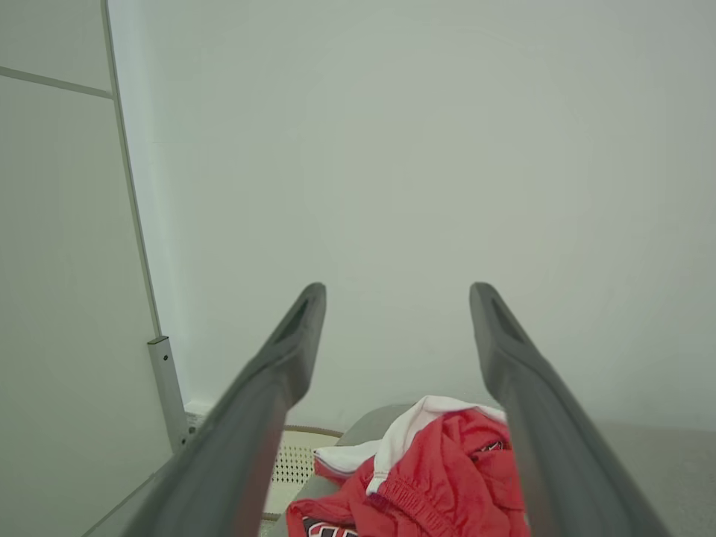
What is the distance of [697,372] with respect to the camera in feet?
1.595

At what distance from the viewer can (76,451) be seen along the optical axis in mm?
673

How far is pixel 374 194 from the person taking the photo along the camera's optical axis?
0.640 meters

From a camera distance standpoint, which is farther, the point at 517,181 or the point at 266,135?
the point at 266,135

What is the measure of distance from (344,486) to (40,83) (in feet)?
2.464

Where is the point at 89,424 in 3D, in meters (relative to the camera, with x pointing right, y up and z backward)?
(-0.488, -0.284, -0.695)

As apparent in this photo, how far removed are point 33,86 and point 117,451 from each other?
0.667 metres

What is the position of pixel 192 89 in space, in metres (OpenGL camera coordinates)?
(-0.332, 0.359, -0.743)

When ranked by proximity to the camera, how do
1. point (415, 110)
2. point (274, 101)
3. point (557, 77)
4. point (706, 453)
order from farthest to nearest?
point (274, 101)
point (415, 110)
point (557, 77)
point (706, 453)

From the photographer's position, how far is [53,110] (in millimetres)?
617

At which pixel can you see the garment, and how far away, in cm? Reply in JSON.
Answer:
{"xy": [438, 476], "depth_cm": 27.4}

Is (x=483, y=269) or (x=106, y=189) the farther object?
(x=106, y=189)

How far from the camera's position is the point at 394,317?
66.9 cm

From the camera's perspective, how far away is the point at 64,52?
62.4 centimetres

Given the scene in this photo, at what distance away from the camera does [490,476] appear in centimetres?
29.2

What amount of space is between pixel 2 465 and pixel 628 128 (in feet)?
3.463

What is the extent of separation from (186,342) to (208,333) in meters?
0.076

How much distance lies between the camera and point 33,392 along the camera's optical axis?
2.006 ft
